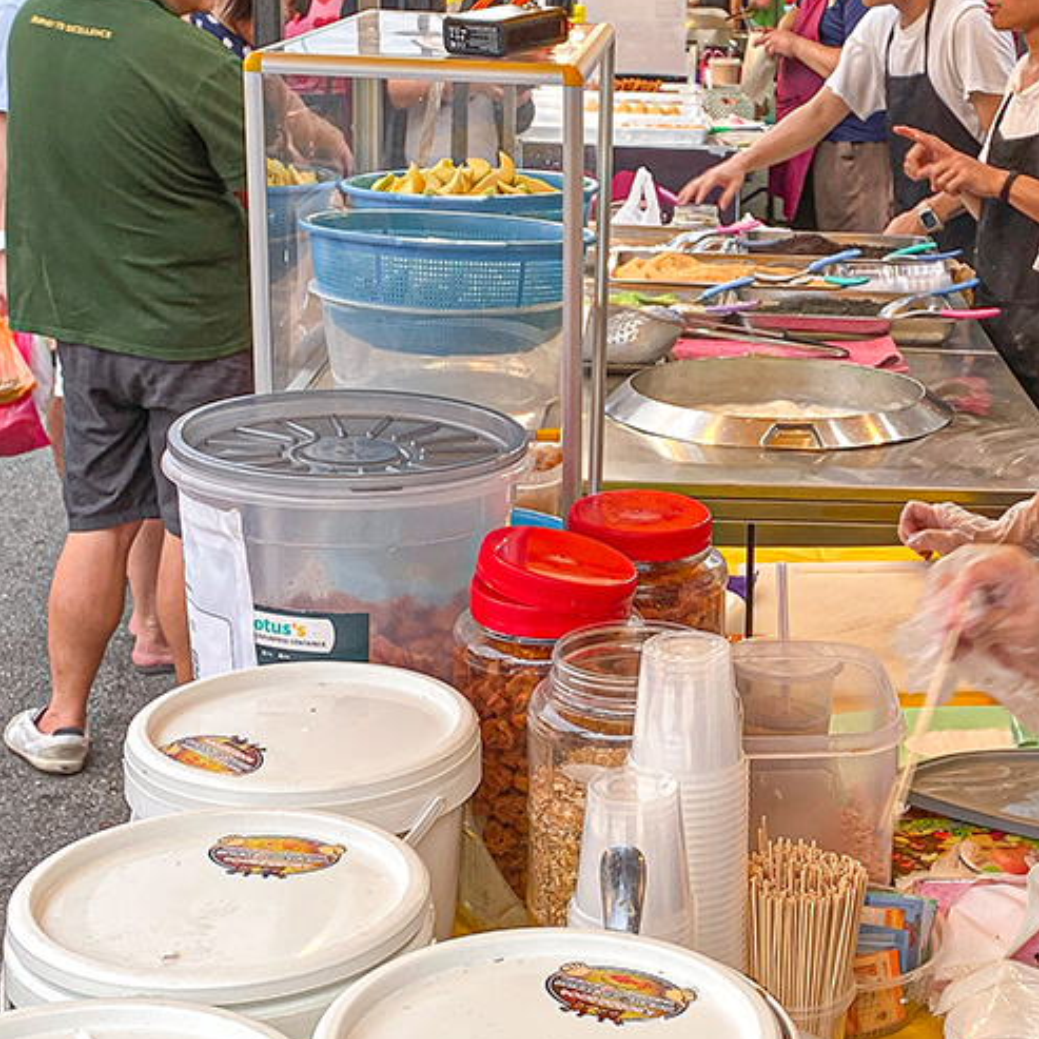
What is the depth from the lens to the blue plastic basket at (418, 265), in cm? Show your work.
Opposite edges: (311, 256), (561, 263)
True span across the view ≈ 33.8 cm
Span in the image = √((561 − 311)² + (263 − 256)²) = 250 px
Focal length ≈ 1910 px
Depth = focal length × true span ÷ span in the image = 1910 × 33.8 ÷ 250 = 258.2 cm
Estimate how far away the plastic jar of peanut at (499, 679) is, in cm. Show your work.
Opposite edges: (622, 554), (501, 876)
True span across the view ≈ 34.5 cm
Span in the image = √((622 − 501)² + (876 − 554)²) = 344 px
Depth = focal length × true span ÷ span in the image = 1910 × 34.5 ÷ 344 = 191.6 cm
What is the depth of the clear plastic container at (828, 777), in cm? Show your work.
Opposite edges: (870, 650), (870, 881)
True span across the view ≈ 22.9 cm
Span in the image = 881 − 650 = 231 px
Depth = focal length × true span ÷ span in the image = 1910 × 22.9 ÷ 231 = 189.3 cm
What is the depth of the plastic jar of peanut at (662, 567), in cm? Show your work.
Opposite edges: (567, 527), (712, 527)
True span across the view ≈ 16.5 cm
Span in the image = 712 − 567 = 145 px
Depth = focal length × true span ÷ span in the image = 1910 × 16.5 ÷ 145 = 217.3 cm
